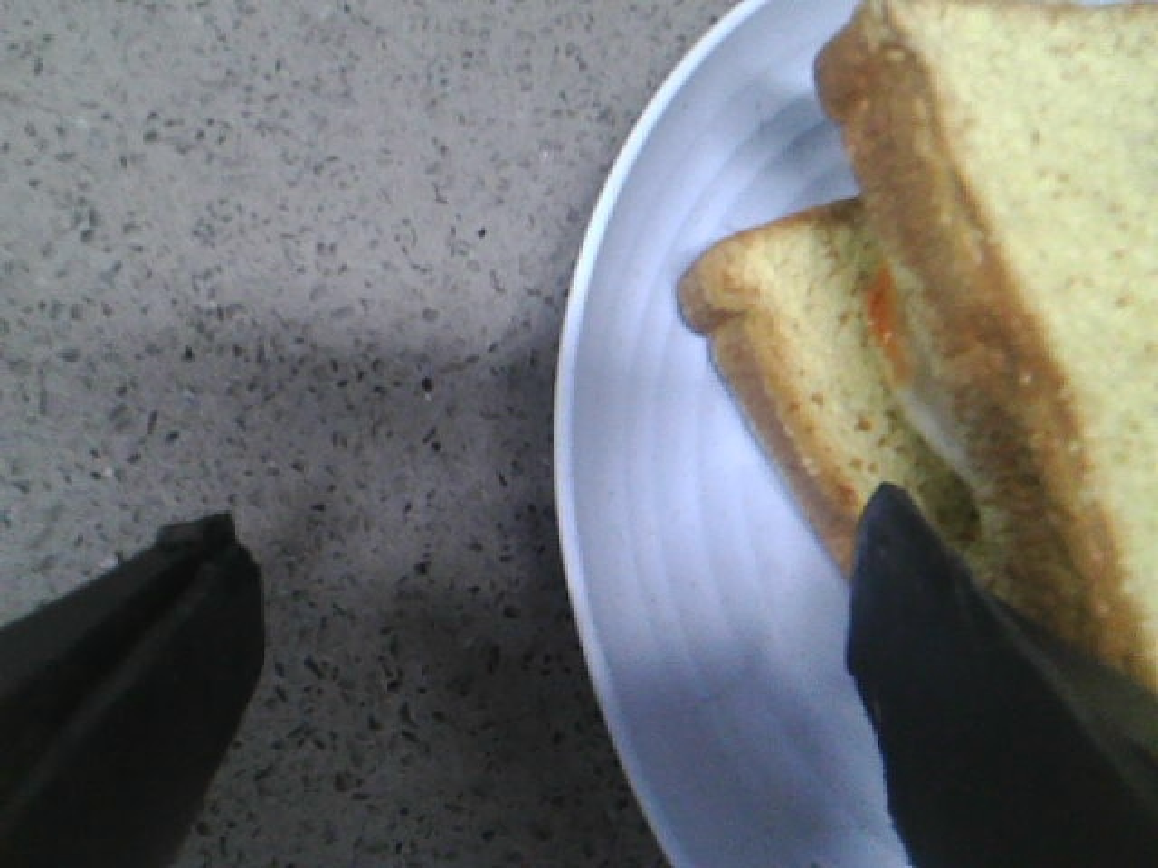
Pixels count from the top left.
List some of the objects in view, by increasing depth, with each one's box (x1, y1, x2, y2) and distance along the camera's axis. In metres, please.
toasted sandwich: [680, 0, 1158, 689], 0.121 m
white plate: [555, 0, 906, 868], 0.159 m

